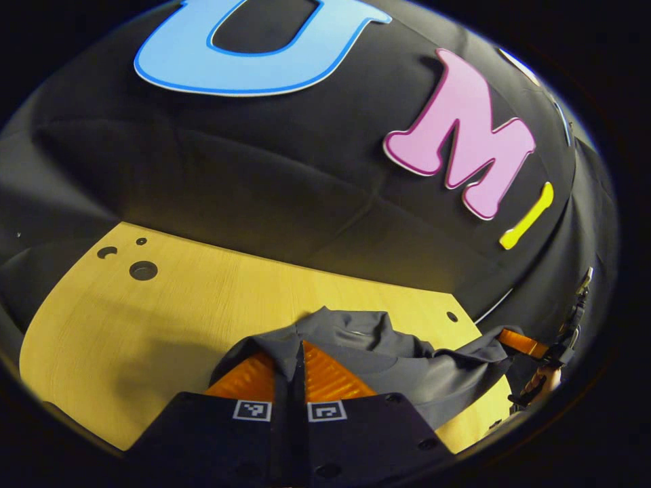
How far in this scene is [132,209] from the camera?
0.962ft

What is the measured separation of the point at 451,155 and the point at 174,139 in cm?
42.4

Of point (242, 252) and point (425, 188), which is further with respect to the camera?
point (242, 252)

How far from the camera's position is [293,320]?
0.355m

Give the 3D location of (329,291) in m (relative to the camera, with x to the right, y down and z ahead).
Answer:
(0.011, 0.116, 0.465)

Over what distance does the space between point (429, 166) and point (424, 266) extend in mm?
308

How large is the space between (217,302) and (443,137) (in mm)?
474

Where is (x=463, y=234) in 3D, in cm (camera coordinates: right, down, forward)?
(32.7, -2.8, 43.7)

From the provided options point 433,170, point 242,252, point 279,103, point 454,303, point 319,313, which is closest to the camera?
point 279,103

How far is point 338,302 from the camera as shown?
44.1 cm

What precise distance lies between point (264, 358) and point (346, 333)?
0.284 m

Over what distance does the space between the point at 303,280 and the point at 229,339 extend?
0.729 feet

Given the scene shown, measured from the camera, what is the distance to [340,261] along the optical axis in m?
0.471

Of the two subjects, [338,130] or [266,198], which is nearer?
[338,130]

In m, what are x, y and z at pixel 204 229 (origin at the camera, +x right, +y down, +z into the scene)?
(-0.226, -0.033, 0.363)

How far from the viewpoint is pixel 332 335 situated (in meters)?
0.336

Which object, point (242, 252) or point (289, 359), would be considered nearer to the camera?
point (289, 359)

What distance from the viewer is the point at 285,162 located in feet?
0.919

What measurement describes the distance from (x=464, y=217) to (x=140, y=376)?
0.628 metres

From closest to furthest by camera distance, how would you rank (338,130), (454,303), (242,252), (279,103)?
(279,103), (338,130), (242,252), (454,303)

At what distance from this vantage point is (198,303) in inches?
11.36

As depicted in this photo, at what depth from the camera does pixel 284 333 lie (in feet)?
1.027

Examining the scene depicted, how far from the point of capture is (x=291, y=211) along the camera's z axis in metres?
0.351
